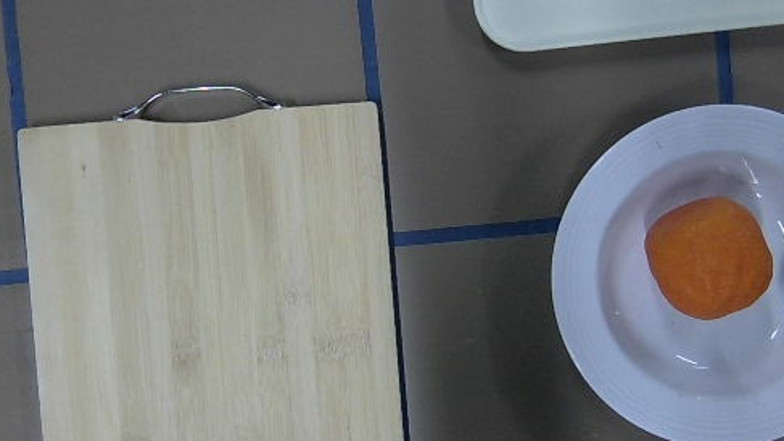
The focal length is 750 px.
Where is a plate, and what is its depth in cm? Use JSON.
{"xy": [744, 379], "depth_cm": 50.1}
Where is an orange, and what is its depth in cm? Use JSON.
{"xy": [707, 253], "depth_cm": 45.1}
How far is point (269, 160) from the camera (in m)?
0.505
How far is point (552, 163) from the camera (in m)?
0.515
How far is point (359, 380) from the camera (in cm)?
50.7
